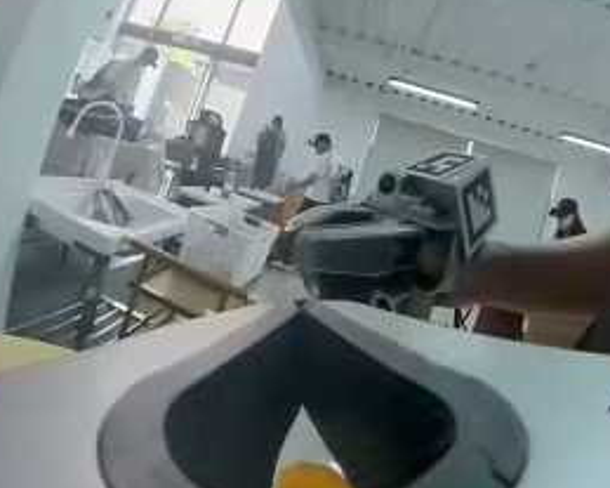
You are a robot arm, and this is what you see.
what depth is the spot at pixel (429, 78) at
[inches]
146.1 inches
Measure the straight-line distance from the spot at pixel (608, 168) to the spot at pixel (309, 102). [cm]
427.3 centimetres
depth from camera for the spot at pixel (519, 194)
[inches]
177.9 inches
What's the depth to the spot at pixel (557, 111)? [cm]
359.8 centimetres
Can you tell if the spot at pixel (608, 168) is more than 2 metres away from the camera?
Yes
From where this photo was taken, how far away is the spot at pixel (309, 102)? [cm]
419.5 centimetres
